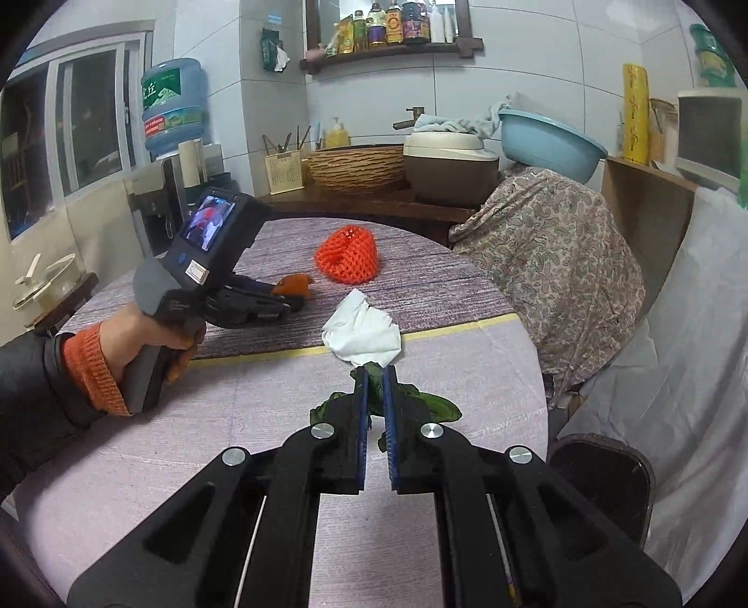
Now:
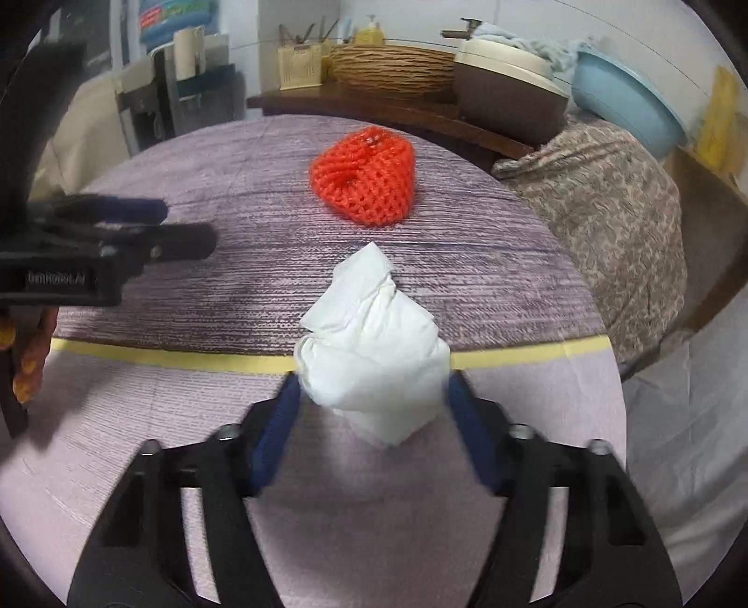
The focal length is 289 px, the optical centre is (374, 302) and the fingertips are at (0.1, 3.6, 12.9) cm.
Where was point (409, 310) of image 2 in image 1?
[376, 312]
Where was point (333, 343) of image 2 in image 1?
[340, 330]
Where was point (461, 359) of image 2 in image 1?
[409, 336]
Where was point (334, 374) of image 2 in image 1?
[342, 342]
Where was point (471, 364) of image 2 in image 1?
[415, 337]
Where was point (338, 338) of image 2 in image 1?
[342, 328]
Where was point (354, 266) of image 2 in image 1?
[346, 299]
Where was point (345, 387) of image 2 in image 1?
[348, 346]
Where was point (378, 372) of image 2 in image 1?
[363, 336]
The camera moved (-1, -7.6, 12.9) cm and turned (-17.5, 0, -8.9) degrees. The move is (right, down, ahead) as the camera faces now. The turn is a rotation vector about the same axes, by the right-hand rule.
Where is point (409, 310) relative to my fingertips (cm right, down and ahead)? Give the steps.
In image 1: (376, 312)
Lens distortion: small
Corrected for the turn = (376, 312) rotated by (17.5, 0, 8.9) degrees = (382, 222)
Parallax in y = 222 - 310 = -88 px
Pixels from centre = 222 - 302 = -80 px
Depth = (focal length * move down - pixels from centre * move ahead) / parallax = (289 * (-7.6) - (-80) * 12.9) / (-88) = (-2196.4 - (-1032)) / (-88) = -1164.4 / (-88) = 13.2 cm
Right of the camera = (x - centre x) * depth / focal length = (409 - 374) * 13.2 / 289 = 1.6 cm
Down from the camera = (y - centre y) * depth / focal length = (310 - 302) * 13.2 / 289 = 0.4 cm
Offset = (right, down, depth) - fingertips = (1.6, 0.4, 13.2) - (0.1, 3.6, 12.9) = (1.5, -3.2, 0.3) cm
Between the fingers? no
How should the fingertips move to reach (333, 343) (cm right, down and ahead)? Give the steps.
In image 1: (340, 330)
Lens distortion: small
Corrected for the turn = (340, 330) rotated by (17.5, 0, 8.9) degrees = (342, 235)
Parallax in y = 235 - 343 = -108 px
Pixels from centre = 235 - 302 = -67 px
Depth = (focal length * move down - pixels from centre * move ahead) / parallax = (289 * (-7.6) - (-67) * 12.9) / (-108) = (-2196.4 - (-864.3)) / (-108) = -1332.1 / (-108) = 12.3 cm
Right of the camera = (x - centre x) * depth / focal length = (333 - 374) * 12.3 / 289 = -1.7 cm
Down from the camera = (y - centre y) * depth / focal length = (343 - 302) * 12.3 / 289 = 1.7 cm
Offset = (right, down, depth) - fingertips = (-1.7, 1.7, 12.3) - (0.1, 3.6, 12.9) = (-1.8, -1.9, -0.6) cm
Between the fingers? no
